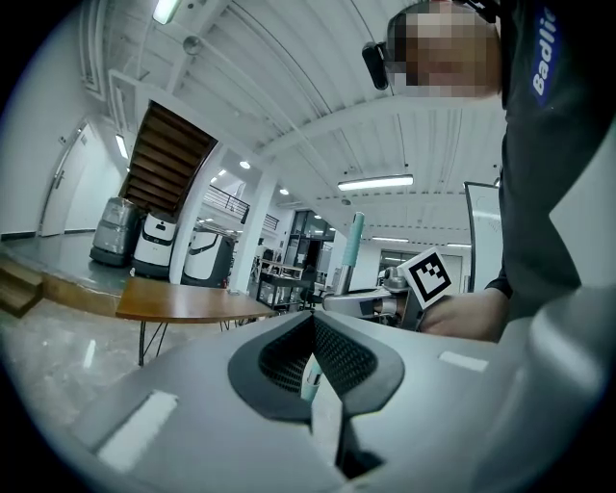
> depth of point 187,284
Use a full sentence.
From the lens, point 187,284 is about 173.5 cm away.
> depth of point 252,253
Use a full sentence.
From the lens, point 252,253 is about 215.1 cm away.
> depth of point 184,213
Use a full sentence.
From the lens, point 184,213 is about 202.0 cm away.
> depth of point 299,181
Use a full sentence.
From the lens, point 299,181 is about 288.1 cm away.
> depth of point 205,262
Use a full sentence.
From the lens, point 205,262 is about 194.2 cm away.
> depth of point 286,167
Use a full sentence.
From the lens, point 286,167 is about 251.9 cm away.
